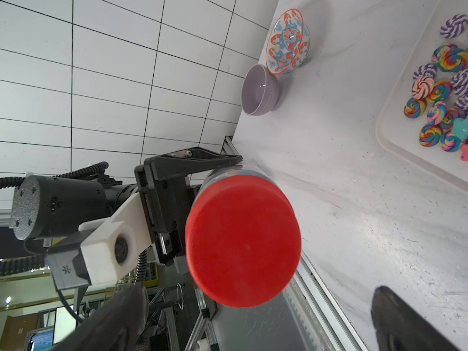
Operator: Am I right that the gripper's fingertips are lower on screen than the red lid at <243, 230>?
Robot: Yes.
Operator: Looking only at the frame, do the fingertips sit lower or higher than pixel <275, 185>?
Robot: Lower.
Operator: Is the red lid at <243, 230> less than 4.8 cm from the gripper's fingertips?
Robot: Yes.
